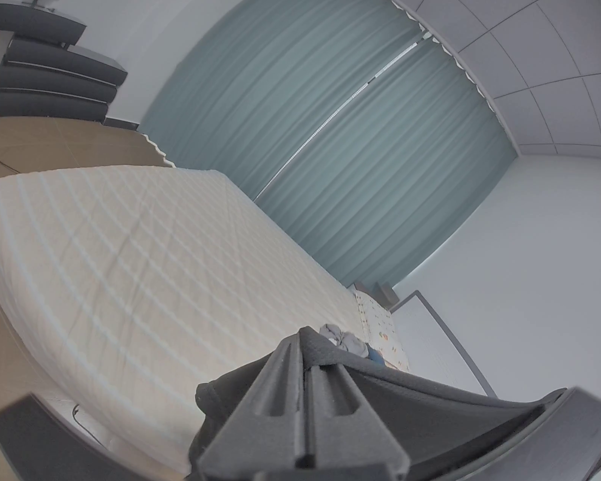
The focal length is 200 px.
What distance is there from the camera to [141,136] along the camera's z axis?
166.0cm

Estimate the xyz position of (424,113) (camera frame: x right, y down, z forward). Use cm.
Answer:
(115.5, -119.3, 144.0)

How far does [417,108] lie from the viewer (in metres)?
1.434

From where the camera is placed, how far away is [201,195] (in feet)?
3.159

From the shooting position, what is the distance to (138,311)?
35.4 centimetres

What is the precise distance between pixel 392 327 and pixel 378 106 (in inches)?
75.47

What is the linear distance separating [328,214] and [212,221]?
3.837 feet

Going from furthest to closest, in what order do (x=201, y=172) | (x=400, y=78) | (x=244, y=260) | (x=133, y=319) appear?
(x=400, y=78) > (x=201, y=172) > (x=244, y=260) > (x=133, y=319)

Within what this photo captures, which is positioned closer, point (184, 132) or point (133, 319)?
point (133, 319)

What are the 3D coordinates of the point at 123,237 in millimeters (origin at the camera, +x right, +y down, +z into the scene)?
(-496, -6, 434)

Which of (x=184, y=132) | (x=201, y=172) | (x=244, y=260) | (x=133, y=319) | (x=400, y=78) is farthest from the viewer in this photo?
(x=184, y=132)

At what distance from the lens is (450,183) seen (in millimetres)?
1621

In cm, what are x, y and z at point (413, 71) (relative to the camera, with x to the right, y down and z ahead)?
(106.5, -159.3, 131.3)

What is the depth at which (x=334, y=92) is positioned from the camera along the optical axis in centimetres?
146.1

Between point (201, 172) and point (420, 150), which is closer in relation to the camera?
point (201, 172)

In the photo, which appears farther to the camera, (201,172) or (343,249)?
(343,249)

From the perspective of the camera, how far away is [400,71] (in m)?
1.332

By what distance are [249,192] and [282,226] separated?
458 mm

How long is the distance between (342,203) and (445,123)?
1.327 meters

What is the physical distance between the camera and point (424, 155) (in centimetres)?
156.9

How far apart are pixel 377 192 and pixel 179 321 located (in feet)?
5.801

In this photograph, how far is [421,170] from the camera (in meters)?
1.616

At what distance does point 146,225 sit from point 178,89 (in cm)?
191.3
